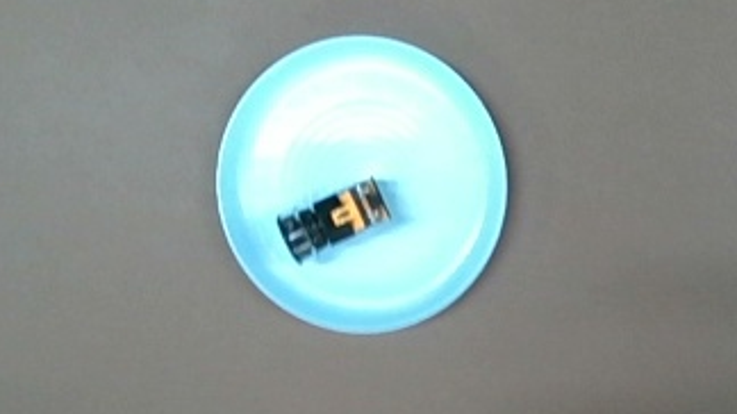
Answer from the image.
Length of the straight line joining the light blue plate at (410, 123) and the orange switch at (340, 219)? Tell me briefly. Answer: Just about 78 mm.
Teleop here, how wide is the light blue plate so I can set the jaws? Tell me briefly. Answer: About 186 mm, judging by the image.
